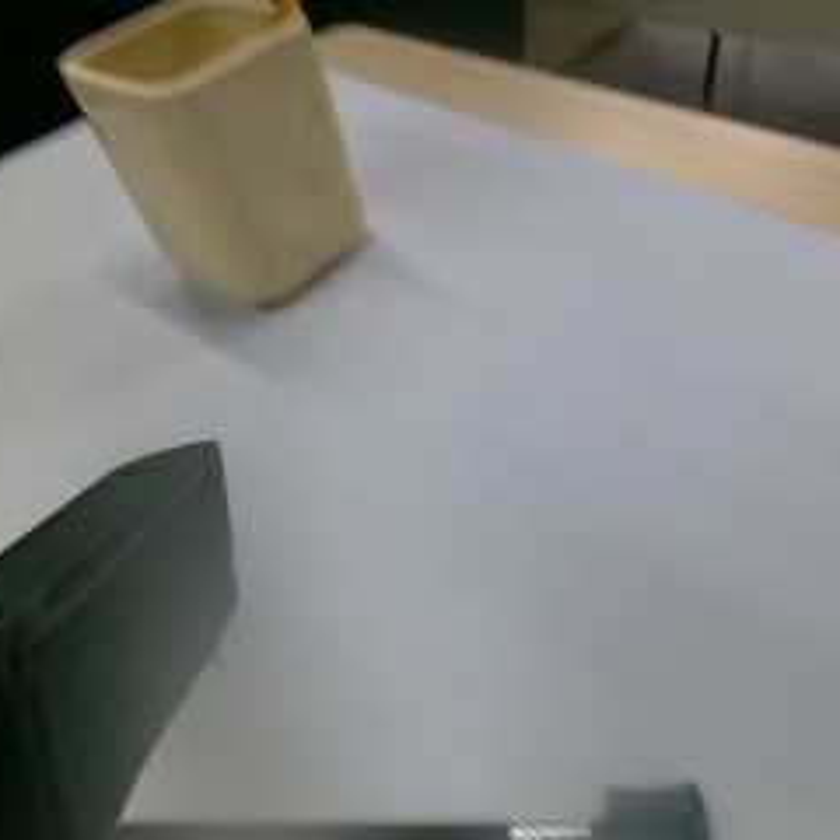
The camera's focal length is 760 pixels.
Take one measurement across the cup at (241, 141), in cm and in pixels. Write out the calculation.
Physical size ≈ 10.1 cm
Edges: (130, 197), (330, 97)
Apparent size = √((330 - 130)² + (197 - 97)²) = 224 px
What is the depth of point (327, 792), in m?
0.21
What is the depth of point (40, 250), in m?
0.43
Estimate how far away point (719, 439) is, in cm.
27.6
